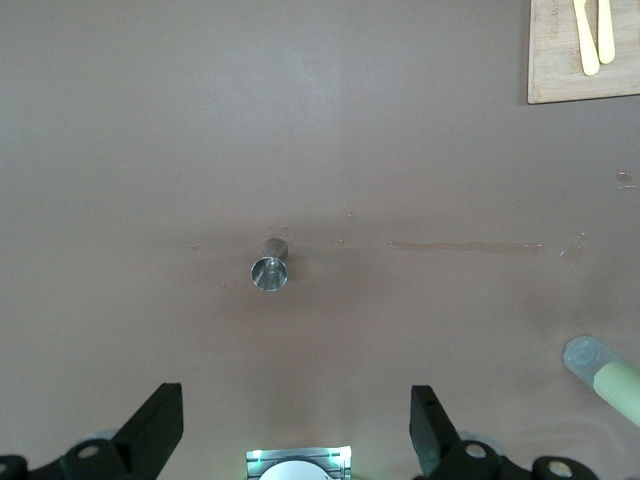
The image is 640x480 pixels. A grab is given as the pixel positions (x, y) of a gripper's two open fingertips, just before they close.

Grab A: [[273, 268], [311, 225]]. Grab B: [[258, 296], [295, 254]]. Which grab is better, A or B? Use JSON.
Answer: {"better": "B", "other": "slips"}

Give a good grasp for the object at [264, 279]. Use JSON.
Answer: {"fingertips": [[254, 291], [284, 249]]}

